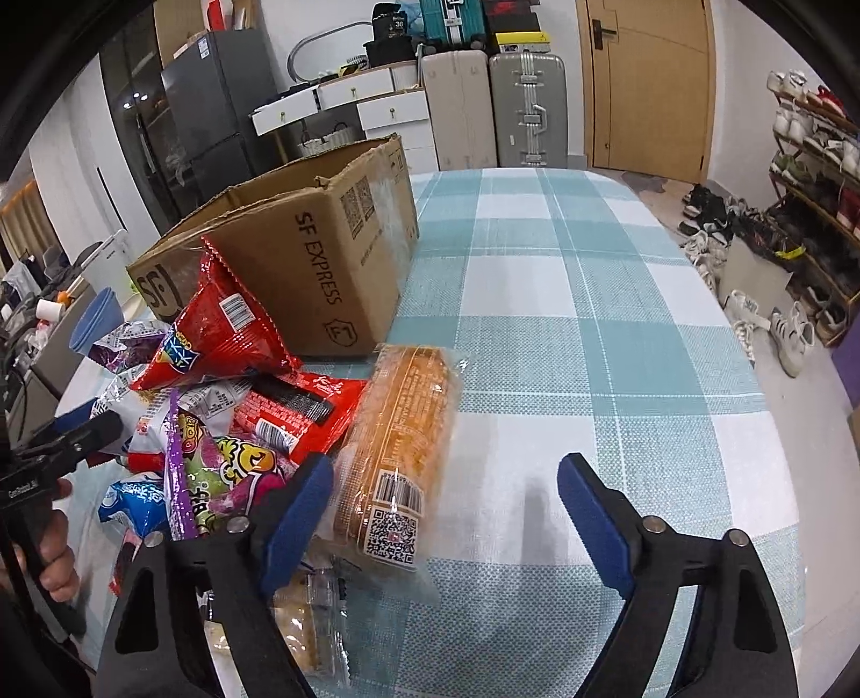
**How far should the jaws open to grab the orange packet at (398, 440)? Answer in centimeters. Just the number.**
4.3

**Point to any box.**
(300, 257)

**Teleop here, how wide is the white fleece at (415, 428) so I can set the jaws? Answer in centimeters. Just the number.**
Not found.

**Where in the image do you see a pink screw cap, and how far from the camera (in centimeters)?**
Pink screw cap not found.

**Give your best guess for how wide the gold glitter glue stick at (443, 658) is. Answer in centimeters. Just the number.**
Gold glitter glue stick not visible.

